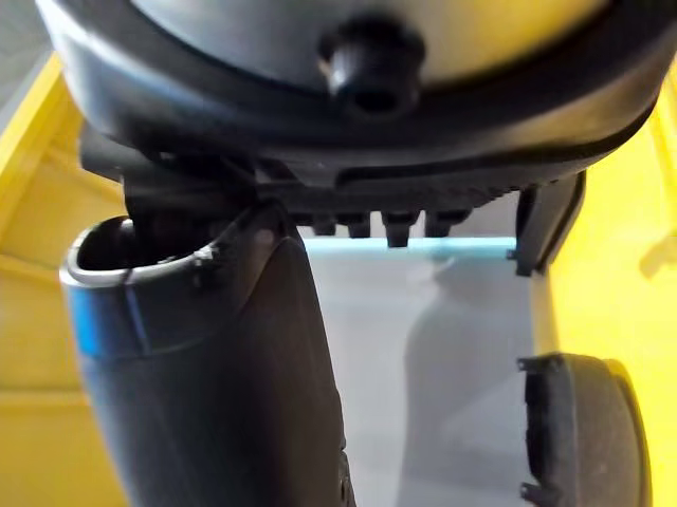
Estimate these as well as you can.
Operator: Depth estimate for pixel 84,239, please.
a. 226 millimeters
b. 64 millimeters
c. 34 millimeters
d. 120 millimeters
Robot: b.
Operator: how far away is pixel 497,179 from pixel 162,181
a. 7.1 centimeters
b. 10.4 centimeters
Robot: a.
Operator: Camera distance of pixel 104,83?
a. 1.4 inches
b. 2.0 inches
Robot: b.
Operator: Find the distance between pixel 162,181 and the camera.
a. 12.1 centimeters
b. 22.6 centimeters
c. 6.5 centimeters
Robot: c.
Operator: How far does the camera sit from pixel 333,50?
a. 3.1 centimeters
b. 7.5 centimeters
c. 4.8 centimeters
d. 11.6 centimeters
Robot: c.
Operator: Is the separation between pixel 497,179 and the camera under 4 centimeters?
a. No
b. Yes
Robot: a.
